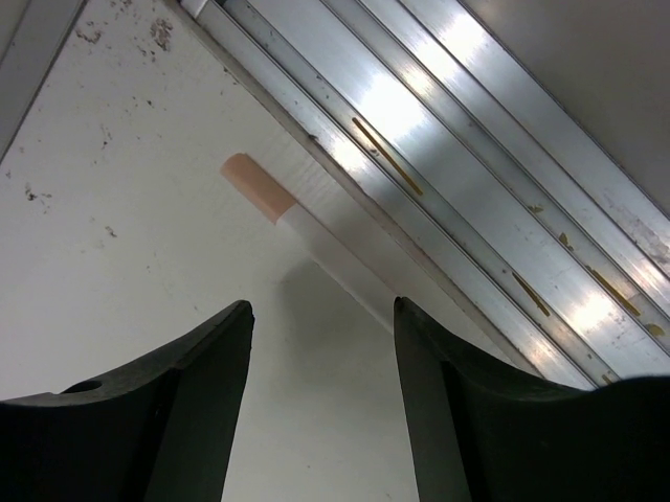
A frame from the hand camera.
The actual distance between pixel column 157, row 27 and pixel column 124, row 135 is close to 4.7 cm.
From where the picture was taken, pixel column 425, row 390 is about 9.7 cm away.
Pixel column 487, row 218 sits 17.0 cm from the camera.
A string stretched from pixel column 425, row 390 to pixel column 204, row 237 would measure 12.3 cm.
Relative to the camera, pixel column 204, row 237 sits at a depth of 18.2 cm.
